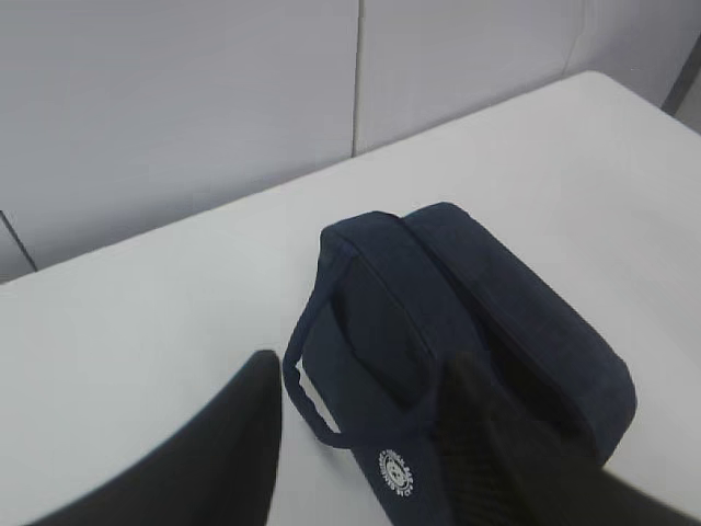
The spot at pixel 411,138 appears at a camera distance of 25 in.
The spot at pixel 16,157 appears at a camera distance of 17 in.
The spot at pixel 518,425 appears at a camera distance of 3 in.
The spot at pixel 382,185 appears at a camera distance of 23 in.
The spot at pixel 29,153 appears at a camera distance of 17 in.
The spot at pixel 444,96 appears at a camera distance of 25 in.
